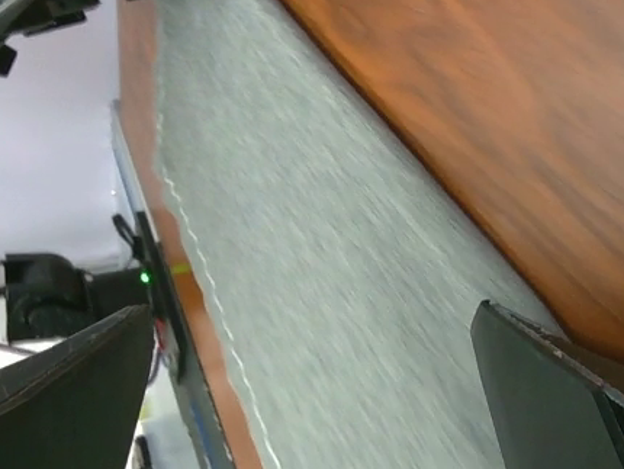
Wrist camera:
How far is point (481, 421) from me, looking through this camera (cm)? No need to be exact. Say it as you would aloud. Fifteen centimetres
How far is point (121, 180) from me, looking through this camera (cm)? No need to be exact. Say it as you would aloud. Seventy-eight centimetres
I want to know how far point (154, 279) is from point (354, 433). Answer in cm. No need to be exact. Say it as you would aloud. Forty centimetres
